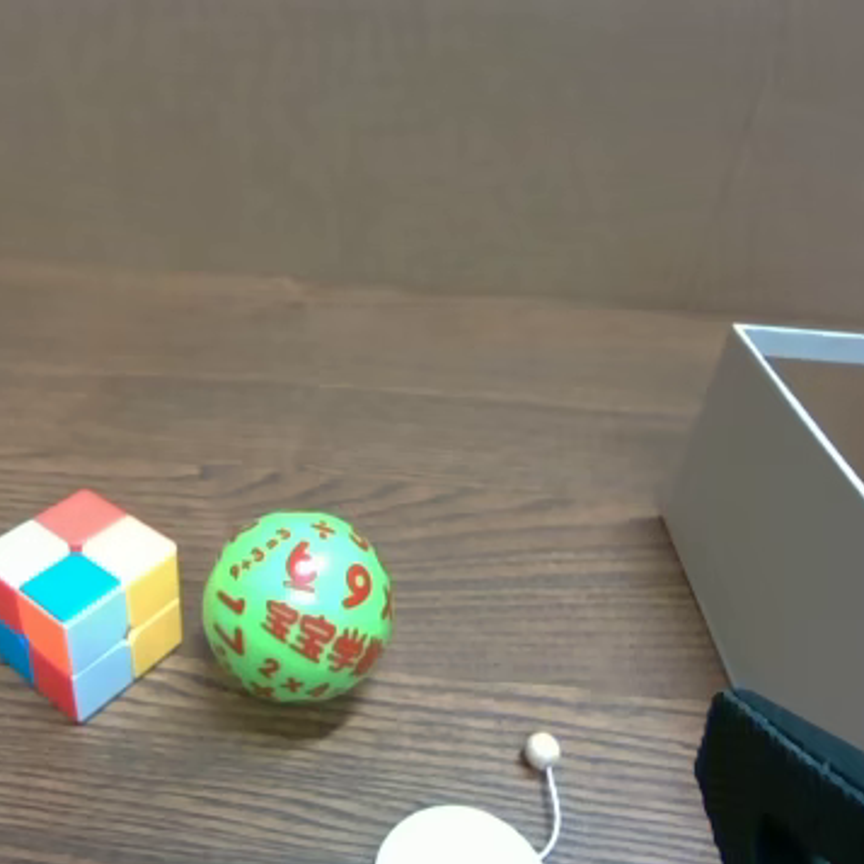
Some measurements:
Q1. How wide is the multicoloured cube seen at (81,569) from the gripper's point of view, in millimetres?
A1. 73

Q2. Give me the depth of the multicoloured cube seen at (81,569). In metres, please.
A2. 0.261

